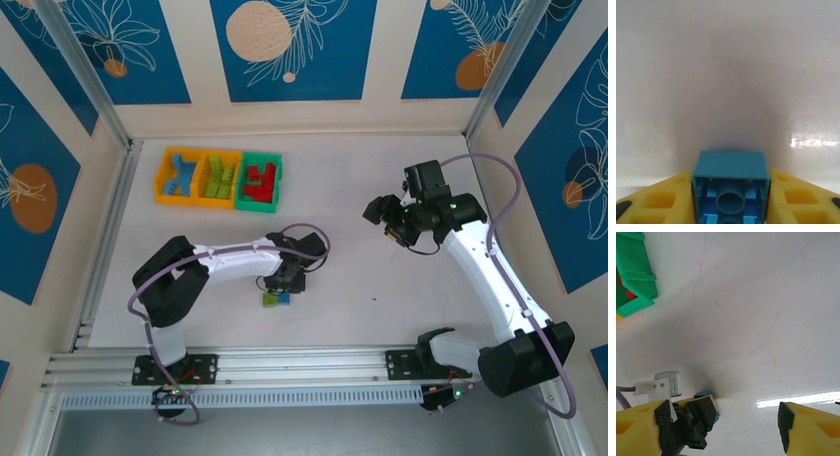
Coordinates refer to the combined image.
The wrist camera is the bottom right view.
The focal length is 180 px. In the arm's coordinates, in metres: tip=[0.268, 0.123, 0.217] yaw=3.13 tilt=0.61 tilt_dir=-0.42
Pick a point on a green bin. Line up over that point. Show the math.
Green bin: at (639, 283)
Where the gripper would land: (801, 339)
Offset right in the picture ≈ -0.302 m
Offset up in the picture ≈ 0.085 m
Picture right, in the arm's axes = (cos(yaw), sin(yaw)) = (cos(3.13), sin(3.13)) = (-1.000, 0.012)
Picture up, in the arm's axes = (-sin(yaw), cos(yaw)) = (-0.012, -1.000)
Move = offset right · picture right + offset up · picture up = -0.302 · (-1.000, 0.012) + 0.085 · (-0.012, -1.000) = (0.301, -0.089) m
Target = tip + move = (0.268, 0.123) + (0.301, -0.089) = (0.569, 0.034) m
Length of the move = √(0.301² + (-0.089)²) = 0.314 m
Lined up before the move (within 0.02 m)? 0.314 ≥ 0.02, so no
